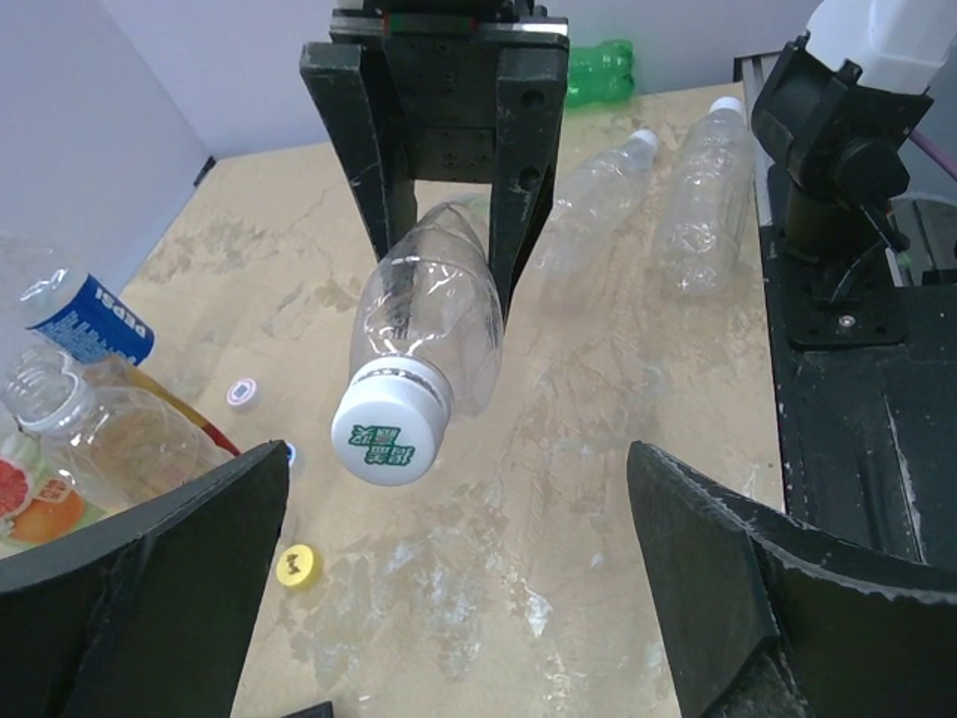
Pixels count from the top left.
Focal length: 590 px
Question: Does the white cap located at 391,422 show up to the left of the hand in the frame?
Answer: yep

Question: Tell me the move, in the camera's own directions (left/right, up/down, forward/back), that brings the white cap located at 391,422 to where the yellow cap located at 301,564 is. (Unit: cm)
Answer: 10.2 to the left, then 12.2 down, then 24.3 forward

